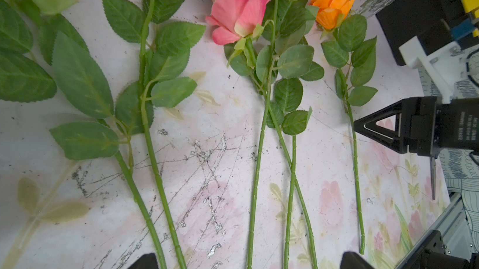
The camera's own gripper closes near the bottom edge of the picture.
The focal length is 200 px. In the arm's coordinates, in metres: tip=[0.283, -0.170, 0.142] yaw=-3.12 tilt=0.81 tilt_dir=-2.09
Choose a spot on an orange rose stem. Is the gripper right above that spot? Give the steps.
Orange rose stem: pixel (292, 179)
Spot straight below the gripper: (192, 227)
Error right in the image ≈ 0.129 m
Error up in the image ≈ 0.051 m
Image right, in the arm's axes = (cos(yaw), sin(yaw)) = (cos(-3.12), sin(-3.12)) = (-1.000, -0.022)
Image up, in the arm's axes = (-sin(yaw), cos(yaw)) = (0.022, -1.000)
Move = error right × image right + error up × image up = 0.129 × (-1.000, -0.022) + 0.051 × (0.022, -1.000) = (-0.128, -0.054) m
Target = tip + move = (0.283, -0.170) + (-0.128, -0.054) = (0.155, -0.224) m
Distance to move = √((-0.128)² + (-0.054)²) = 0.139 m
Lined up (within 0.02 m)? 0.139 ≥ 0.02, so no
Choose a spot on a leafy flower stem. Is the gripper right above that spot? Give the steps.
Leafy flower stem: pixel (356, 179)
Spot straight below the gripper: (192, 227)
Error right in the image ≈ 0.279 m
Error up in the image ≈ 0.057 m
Image right, in the arm's axes = (cos(yaw), sin(yaw)) = (cos(-3.12), sin(-3.12)) = (-1.000, -0.022)
Image up, in the arm's axes = (-sin(yaw), cos(yaw)) = (0.022, -1.000)
Move = error right × image right + error up × image up = 0.279 × (-1.000, -0.022) + 0.057 × (0.022, -1.000) = (-0.278, -0.063) m
Target = tip + move = (0.283, -0.170) + (-0.278, -0.063) = (0.005, -0.233) m
Distance to move = √((-0.278)² + (-0.063)²) = 0.285 m
Lined up (within 0.02 m)? 0.285 ≥ 0.02, so no
